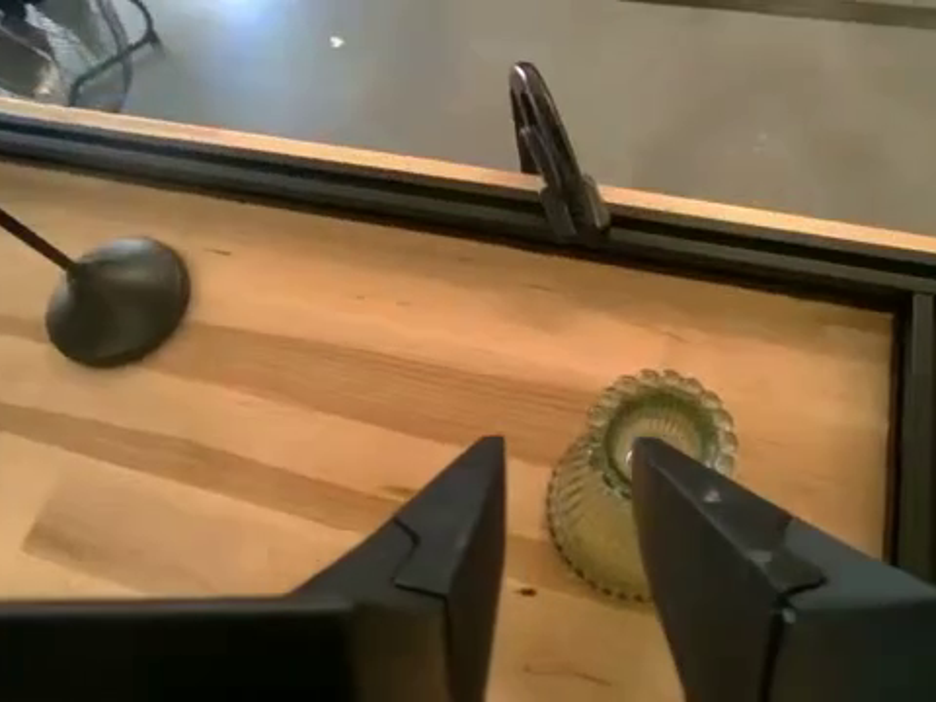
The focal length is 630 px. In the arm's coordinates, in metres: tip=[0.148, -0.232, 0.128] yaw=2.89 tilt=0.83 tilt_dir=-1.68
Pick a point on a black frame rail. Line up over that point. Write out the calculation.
Black frame rail: at (903, 281)
Spot straight below the gripper: (606, 566)
Gap right in the picture ≈ 0.125 m
Gap up in the picture ≈ 0.105 m
Picture right, in the arm's axes = (cos(yaw), sin(yaw)) = (cos(2.89), sin(2.89)) = (-0.969, 0.249)
Picture up, in the arm's axes = (-sin(yaw), cos(yaw)) = (-0.249, -0.969)
Move = gap right * picture right + gap up * picture up = 0.125 * (-0.969, 0.249) + 0.105 * (-0.249, -0.969) = (-0.147, -0.071) m
New position = tip + move = (0.148, -0.232) + (-0.147, -0.071) = (0.001, -0.303) m
Distance to move = sqrt((-0.147)^2 + (-0.071)^2) = 0.163 m
Lined up to begin with (within 0.02 m)? 0.163 >= 0.02, so no
